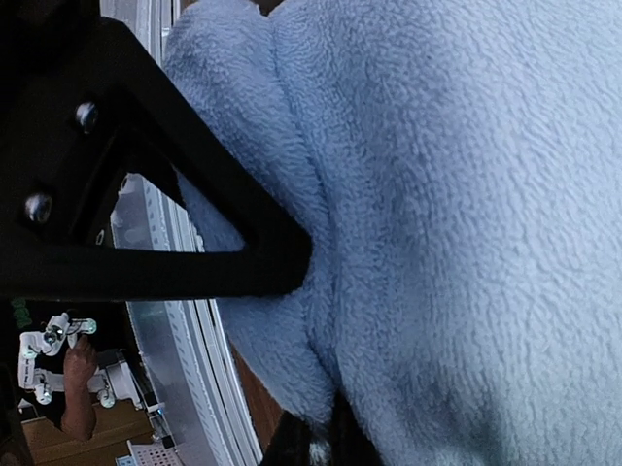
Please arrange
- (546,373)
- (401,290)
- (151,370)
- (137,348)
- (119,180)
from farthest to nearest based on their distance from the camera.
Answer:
1. (137,348)
2. (151,370)
3. (119,180)
4. (401,290)
5. (546,373)

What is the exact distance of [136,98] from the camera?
5.9 centimetres

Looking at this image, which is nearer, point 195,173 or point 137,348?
point 195,173

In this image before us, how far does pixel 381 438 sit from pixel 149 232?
0.28m

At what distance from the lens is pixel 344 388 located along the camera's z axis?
0.07 metres

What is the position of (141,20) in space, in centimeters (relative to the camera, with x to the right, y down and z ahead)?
(-18.3, -22.1, 26.4)

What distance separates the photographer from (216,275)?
2.64 inches

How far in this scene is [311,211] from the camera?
8.1 centimetres

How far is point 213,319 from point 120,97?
0.16 metres

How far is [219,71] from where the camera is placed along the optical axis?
71 mm

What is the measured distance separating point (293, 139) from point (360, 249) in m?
0.03

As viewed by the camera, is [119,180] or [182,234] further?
[182,234]

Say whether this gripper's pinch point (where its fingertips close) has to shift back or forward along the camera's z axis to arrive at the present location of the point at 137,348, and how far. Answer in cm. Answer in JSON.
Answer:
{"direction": "forward", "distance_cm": 64.8}

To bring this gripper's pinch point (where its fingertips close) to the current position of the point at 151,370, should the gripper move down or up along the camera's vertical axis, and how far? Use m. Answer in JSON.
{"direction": "down", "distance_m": 0.201}

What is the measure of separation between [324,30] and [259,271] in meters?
0.06

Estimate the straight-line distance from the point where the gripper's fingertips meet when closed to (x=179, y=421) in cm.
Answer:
44.0

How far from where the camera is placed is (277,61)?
77mm

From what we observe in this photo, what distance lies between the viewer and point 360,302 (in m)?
0.07

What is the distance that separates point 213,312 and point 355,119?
15.7 cm

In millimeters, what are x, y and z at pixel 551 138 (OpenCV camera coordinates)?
(39, -15, 43)

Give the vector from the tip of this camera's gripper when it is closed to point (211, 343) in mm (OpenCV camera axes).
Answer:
(-72, 21, 114)

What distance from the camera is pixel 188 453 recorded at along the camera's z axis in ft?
1.49

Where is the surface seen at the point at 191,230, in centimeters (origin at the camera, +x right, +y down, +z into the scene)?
(-7.6, 0.0, 19.2)

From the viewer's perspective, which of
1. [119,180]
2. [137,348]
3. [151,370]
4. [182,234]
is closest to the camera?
[119,180]

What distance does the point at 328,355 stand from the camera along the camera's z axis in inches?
3.00

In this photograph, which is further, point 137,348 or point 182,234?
point 137,348

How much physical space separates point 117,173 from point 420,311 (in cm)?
8.9
